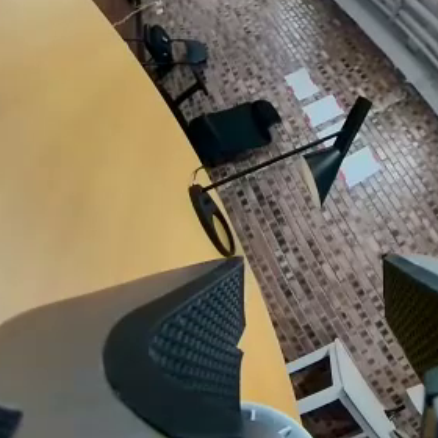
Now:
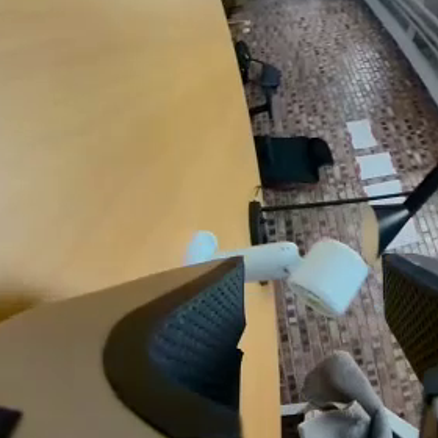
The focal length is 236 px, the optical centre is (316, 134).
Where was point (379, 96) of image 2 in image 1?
[310, 41]
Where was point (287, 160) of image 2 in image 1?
[234, 130]
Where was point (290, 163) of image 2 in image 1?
[238, 132]
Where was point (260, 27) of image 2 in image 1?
[173, 3]
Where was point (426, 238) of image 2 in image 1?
[386, 165]
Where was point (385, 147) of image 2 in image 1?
[328, 91]
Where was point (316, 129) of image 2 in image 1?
[256, 91]
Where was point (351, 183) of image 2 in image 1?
[304, 134]
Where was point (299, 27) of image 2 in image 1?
out of view
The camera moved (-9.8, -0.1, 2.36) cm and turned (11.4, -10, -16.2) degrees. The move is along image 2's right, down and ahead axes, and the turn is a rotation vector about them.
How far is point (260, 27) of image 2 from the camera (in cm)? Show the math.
Same point in image 1: (173, 3)
Lens distortion: too large to triangulate
Depth by eye ≈ 318.7 cm
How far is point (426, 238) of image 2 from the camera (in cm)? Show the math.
Same point in image 1: (386, 165)
Lens distortion: too large to triangulate
Depth by eye ≈ 153.8 cm
